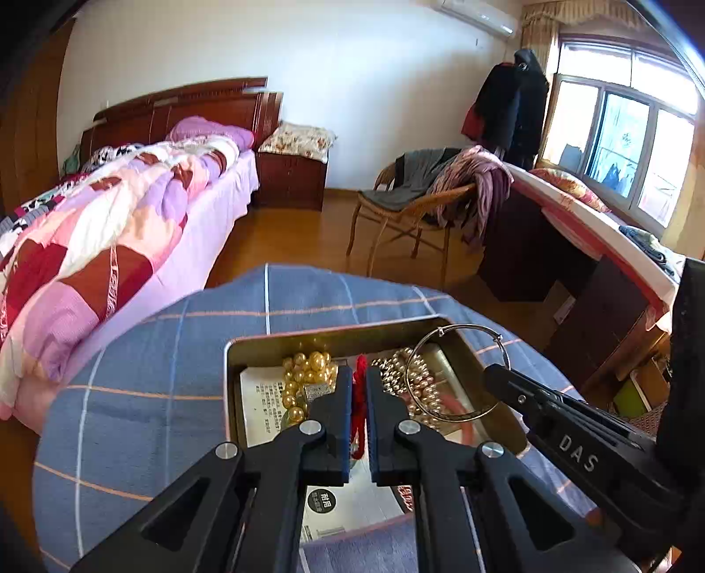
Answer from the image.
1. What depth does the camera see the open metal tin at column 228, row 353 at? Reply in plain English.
About 0.2 m from the camera.
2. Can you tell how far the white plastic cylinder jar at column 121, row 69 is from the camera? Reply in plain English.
I can't find the white plastic cylinder jar in this picture.
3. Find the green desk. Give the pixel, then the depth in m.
I don't see the green desk anywhere in the frame.
